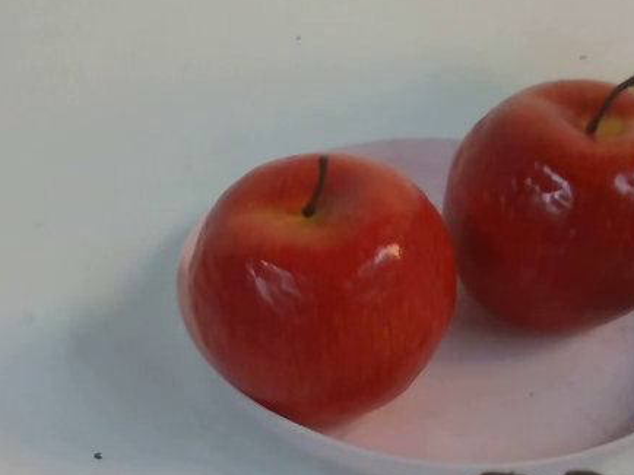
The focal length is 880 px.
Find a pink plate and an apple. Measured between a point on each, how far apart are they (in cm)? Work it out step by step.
Pink plate: at (539, 407), depth ≈ 28.7 cm
Apple: at (322, 271), depth ≈ 23.7 cm
Offset across the image ≈ 8.6 cm
Depth offset = 28.7 - 23.7 = 5.0 cm
Distance = sqrt(offset across the image^2 + depth offset^2) = sqrt(8.6^2 + 5.0^2) = 9.9 cm
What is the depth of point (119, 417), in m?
0.301
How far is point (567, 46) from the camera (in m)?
0.477
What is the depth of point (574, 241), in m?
0.260
